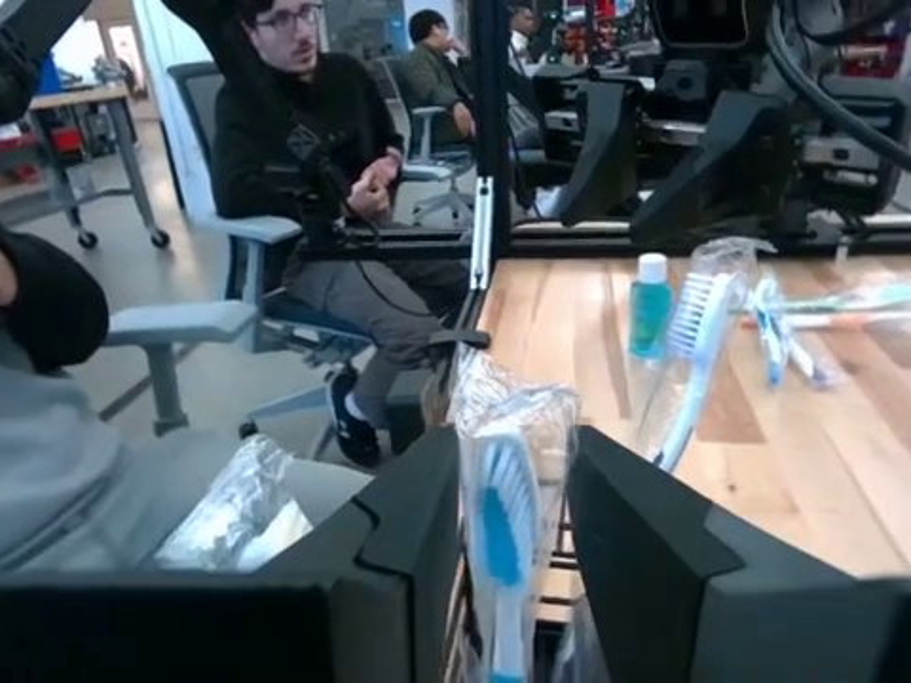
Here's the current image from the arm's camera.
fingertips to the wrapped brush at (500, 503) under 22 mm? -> Yes
